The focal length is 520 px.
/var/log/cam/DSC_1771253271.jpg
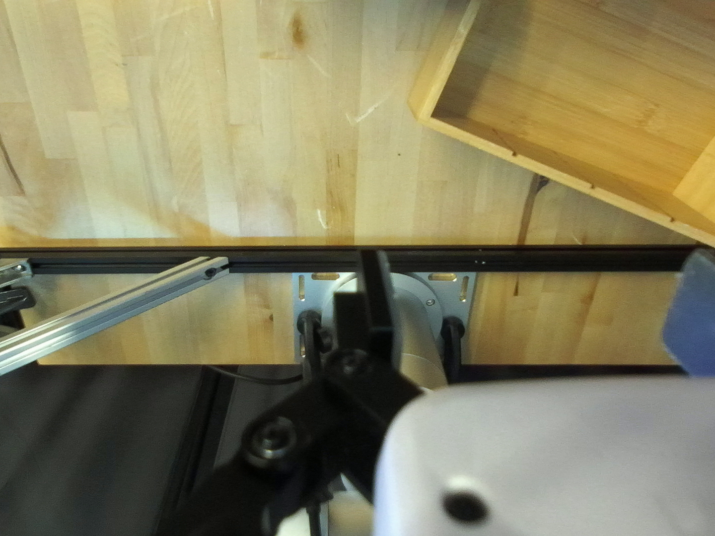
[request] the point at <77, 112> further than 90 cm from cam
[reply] no
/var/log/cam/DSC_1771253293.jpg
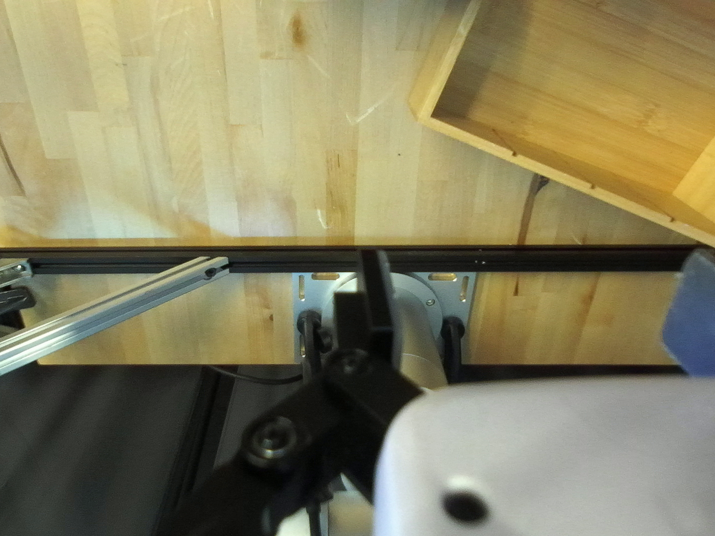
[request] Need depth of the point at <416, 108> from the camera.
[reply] 40.4 cm
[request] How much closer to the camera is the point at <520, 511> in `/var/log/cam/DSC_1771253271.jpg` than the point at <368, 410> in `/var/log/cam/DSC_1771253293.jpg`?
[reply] 3.2 cm
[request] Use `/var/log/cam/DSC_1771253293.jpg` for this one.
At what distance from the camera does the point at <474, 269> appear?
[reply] 52.2 cm
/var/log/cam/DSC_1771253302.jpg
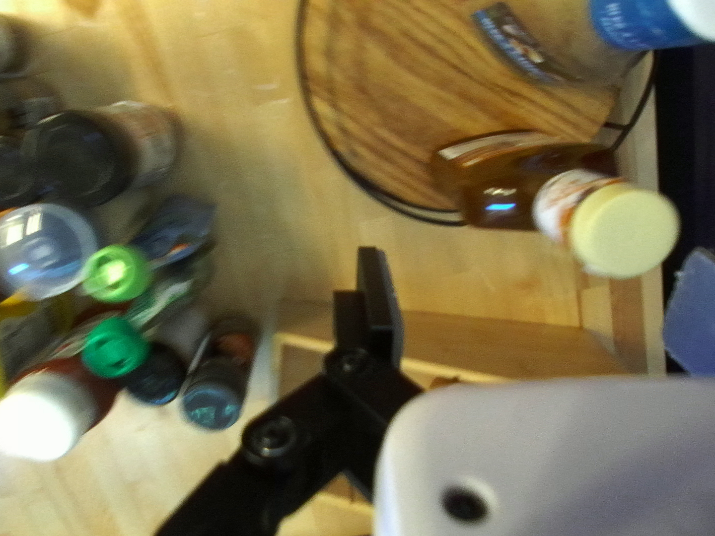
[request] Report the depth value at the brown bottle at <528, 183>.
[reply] 25.8 cm
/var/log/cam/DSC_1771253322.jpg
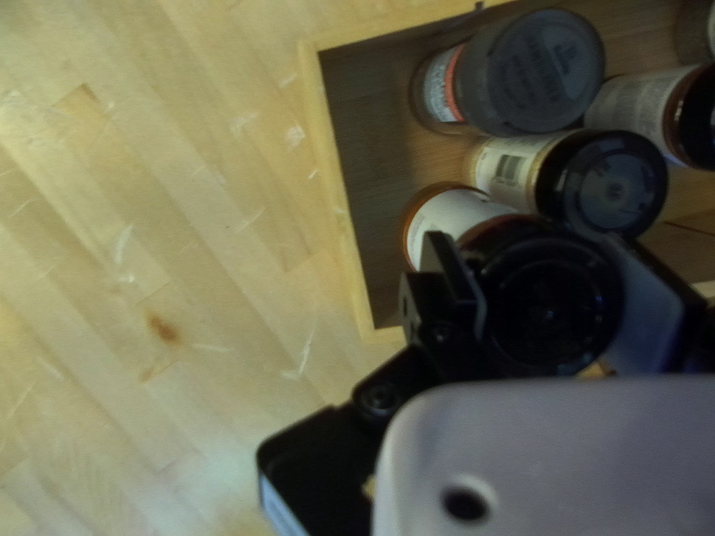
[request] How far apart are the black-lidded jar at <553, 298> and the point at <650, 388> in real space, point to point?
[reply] 5.0 cm
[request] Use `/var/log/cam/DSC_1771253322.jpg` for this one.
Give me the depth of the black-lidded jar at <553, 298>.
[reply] 14.2 cm
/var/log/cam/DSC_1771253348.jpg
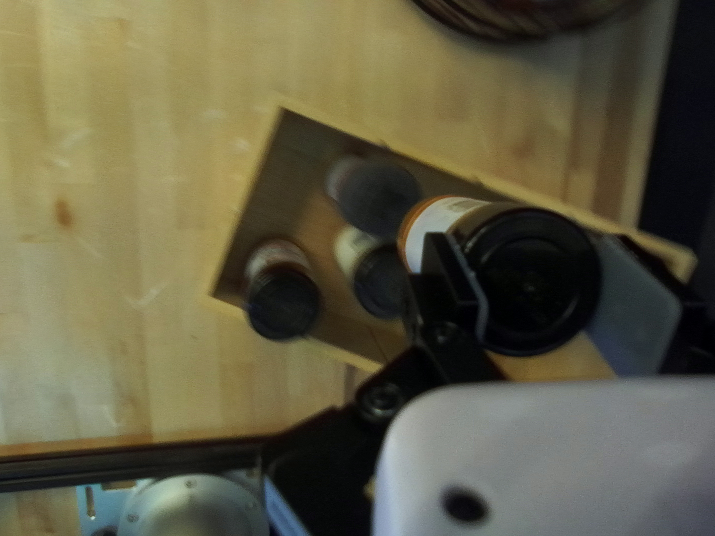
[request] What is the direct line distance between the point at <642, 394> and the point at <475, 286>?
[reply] 5.6 cm
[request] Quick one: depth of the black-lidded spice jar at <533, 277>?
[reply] 15.4 cm
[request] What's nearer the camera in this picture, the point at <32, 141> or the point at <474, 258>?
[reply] the point at <474, 258>
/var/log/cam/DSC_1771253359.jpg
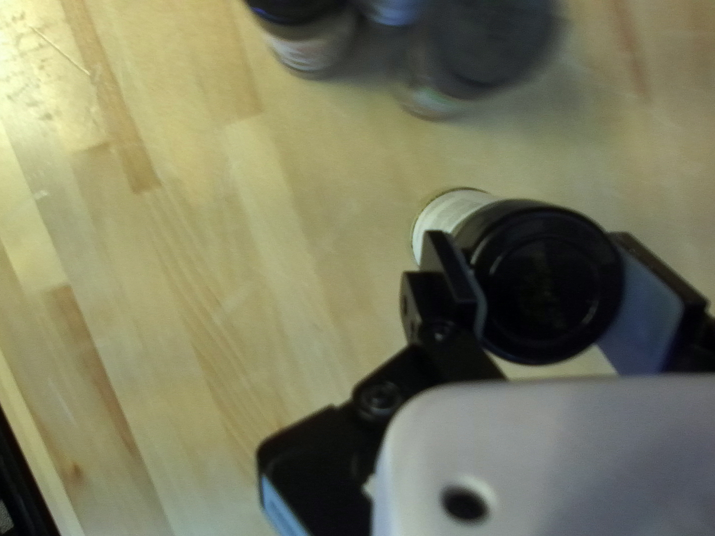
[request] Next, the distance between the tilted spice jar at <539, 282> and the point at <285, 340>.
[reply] 19.2 cm
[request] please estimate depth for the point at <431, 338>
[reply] 12.5 cm
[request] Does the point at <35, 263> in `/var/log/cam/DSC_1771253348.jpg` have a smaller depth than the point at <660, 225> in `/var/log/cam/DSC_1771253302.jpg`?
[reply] no
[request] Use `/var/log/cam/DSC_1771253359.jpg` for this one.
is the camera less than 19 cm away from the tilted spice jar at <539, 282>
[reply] yes
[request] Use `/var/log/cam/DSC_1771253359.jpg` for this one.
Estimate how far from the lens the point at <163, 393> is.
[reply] 31.3 cm
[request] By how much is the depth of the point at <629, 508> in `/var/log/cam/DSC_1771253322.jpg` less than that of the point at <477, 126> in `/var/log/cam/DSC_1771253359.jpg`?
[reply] 22.0 cm
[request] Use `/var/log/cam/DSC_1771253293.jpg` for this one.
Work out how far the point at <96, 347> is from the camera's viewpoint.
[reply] 56.6 cm
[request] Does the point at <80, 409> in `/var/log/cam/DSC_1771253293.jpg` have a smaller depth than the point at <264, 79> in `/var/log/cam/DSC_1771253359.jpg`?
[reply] no
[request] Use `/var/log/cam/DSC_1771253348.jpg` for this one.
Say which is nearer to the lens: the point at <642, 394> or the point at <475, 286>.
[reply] the point at <642, 394>
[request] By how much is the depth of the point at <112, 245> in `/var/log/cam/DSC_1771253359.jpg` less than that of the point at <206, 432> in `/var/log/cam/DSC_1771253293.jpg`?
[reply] 68.2 cm
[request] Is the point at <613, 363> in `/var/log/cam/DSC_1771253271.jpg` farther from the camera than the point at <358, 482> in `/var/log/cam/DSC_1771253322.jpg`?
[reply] yes
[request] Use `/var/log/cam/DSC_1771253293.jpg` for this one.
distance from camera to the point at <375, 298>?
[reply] 13.7 cm
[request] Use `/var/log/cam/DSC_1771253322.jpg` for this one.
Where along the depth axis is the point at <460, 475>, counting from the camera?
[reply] 7.8 cm
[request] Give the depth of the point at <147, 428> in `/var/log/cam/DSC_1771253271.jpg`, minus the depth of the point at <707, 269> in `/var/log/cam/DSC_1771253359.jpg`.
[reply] 65.7 cm
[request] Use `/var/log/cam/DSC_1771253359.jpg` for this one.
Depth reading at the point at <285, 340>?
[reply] 30.9 cm
